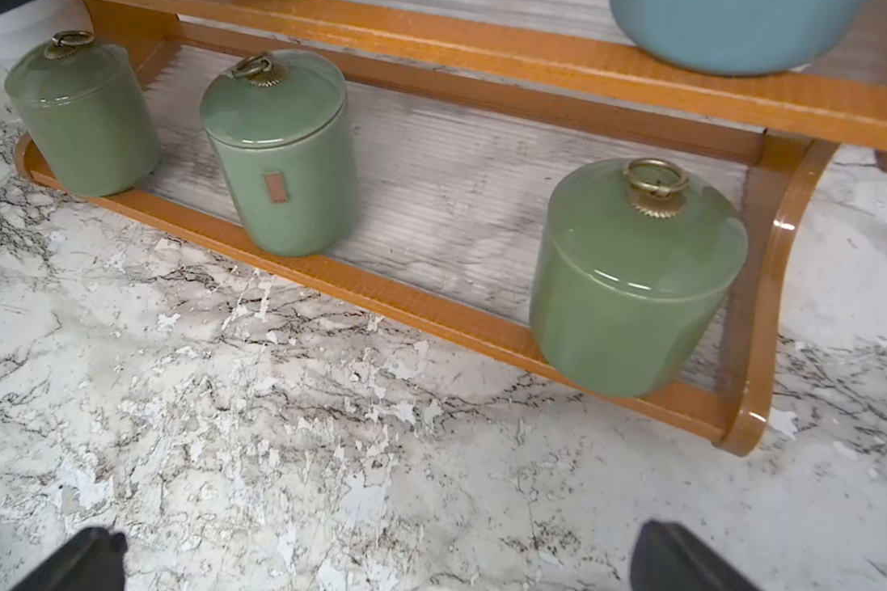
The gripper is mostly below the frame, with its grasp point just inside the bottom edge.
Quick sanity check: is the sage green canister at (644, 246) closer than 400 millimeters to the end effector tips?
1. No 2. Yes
2
